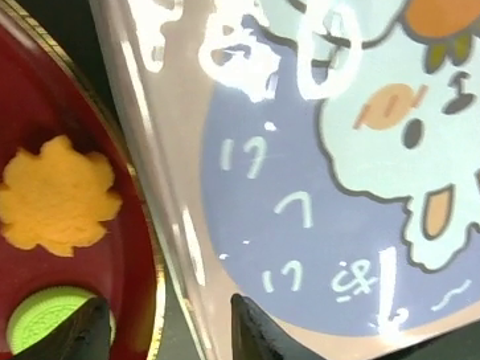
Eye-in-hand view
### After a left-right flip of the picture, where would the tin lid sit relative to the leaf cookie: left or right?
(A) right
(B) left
(B)

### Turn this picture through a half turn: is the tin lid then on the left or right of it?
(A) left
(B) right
(A)

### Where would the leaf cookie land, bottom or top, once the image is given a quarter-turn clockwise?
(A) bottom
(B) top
(B)

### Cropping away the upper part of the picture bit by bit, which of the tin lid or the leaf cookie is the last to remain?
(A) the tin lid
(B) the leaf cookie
(B)

